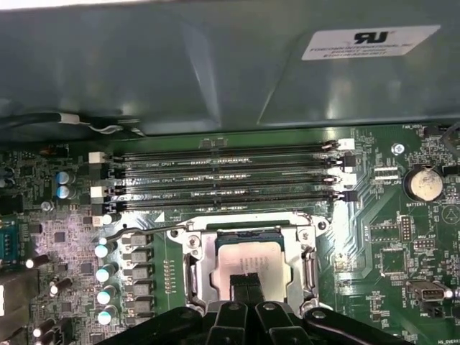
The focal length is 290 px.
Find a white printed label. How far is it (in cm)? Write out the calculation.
Position in the image: (370, 41)
Endpoints: (308, 45), (423, 40)
Size in the image = sqrt((423 - 308)^2 + (45 - 40)^2) = 115 px
Physical size: about 3.0 cm
Depth = focal length * physical size / size in the image = 290 * 3.0 / 115 = 7.6 cm
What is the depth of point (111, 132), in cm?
16.8
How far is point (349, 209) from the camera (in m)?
0.183
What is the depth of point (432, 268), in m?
0.182
